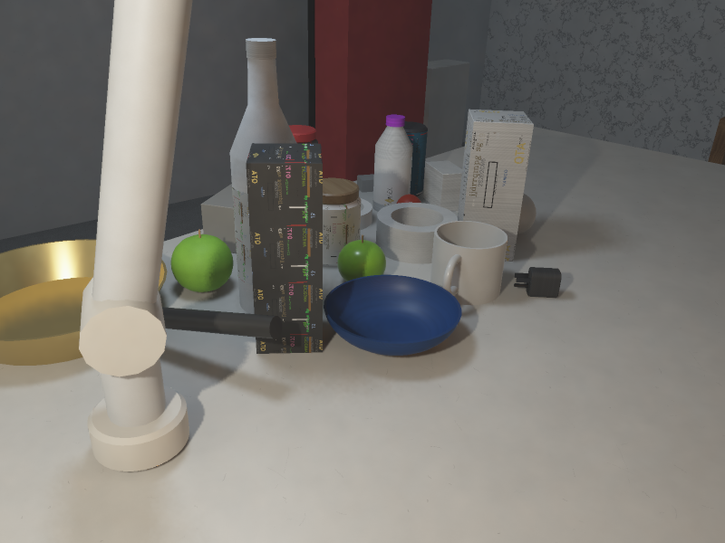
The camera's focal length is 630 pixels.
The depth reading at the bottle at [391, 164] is 0.998m.
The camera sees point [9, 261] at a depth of 0.761m.
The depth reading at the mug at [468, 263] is 0.743m.
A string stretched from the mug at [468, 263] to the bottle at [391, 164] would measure 0.312m.
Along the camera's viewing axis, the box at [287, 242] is 0.606m out.
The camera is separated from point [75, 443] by 0.532m.
